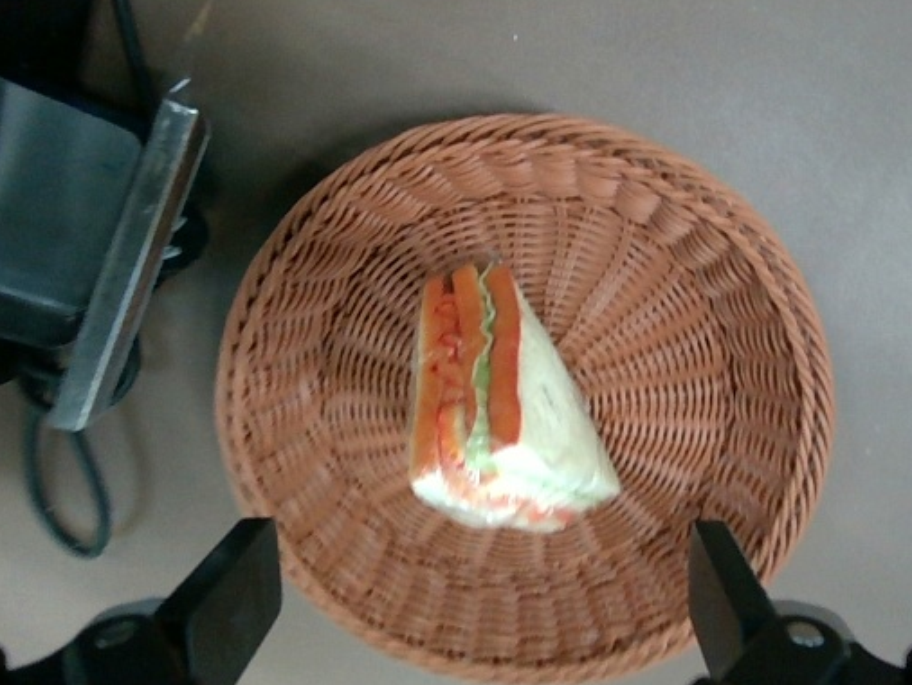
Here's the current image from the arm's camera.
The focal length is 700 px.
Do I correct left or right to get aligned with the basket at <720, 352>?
right
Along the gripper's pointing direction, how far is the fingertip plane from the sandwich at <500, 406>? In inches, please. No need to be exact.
around 4 inches
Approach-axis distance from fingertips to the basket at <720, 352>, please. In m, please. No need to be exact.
around 0.20 metres
